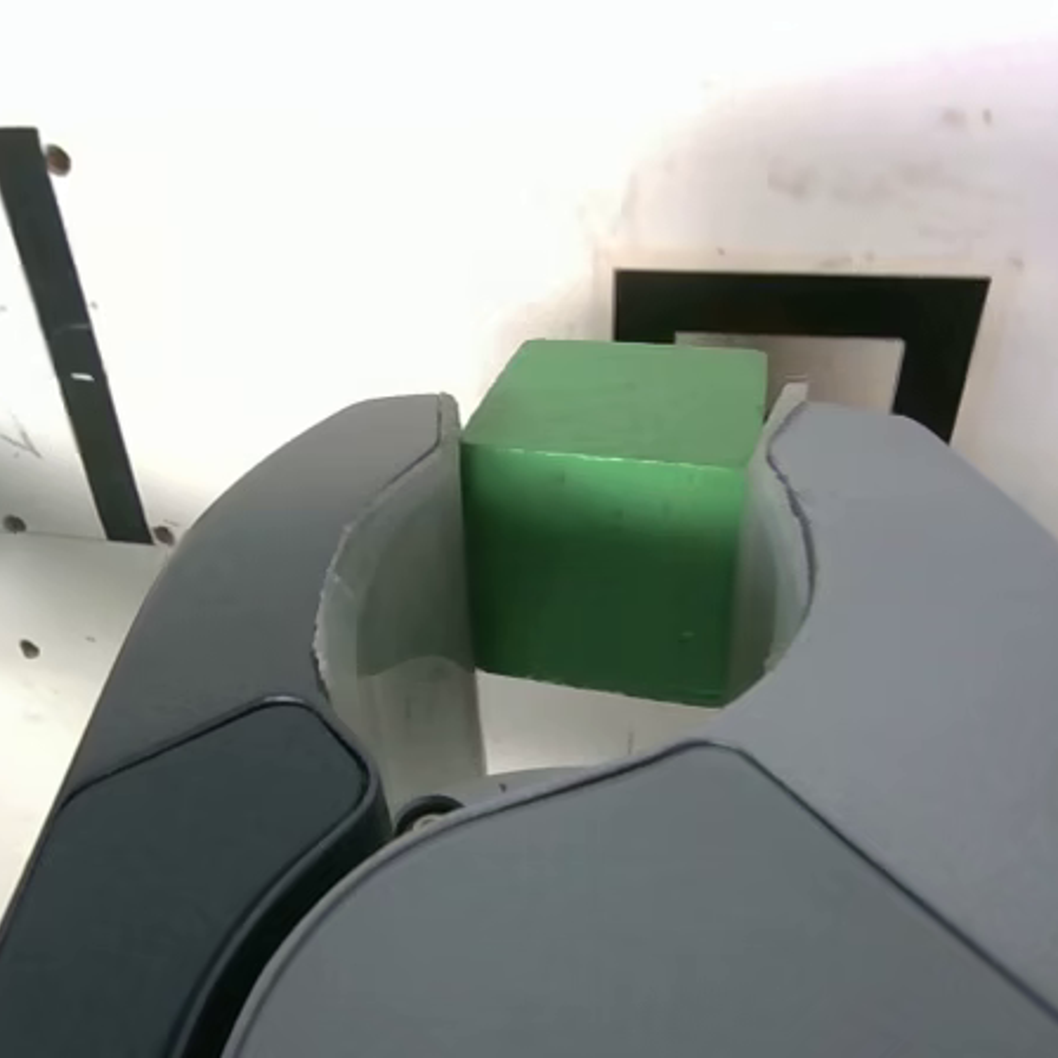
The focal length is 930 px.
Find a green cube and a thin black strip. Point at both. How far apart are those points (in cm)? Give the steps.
Green cube: pixel (567, 490), depth ≈ 11.4 cm
Thin black strip: pixel (15, 154), depth ≈ 27.9 cm
Difference in the image plane ≈ 18.1 cm
Depth difference = 27.9 − 11.4 = 16.5 cm
Straight-line distance = √(difference in the image plane² + depth difference²) = √(18.1² + 16.5²) = 24.5 cm
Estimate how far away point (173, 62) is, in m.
0.254
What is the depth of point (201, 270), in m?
0.285
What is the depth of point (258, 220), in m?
0.273
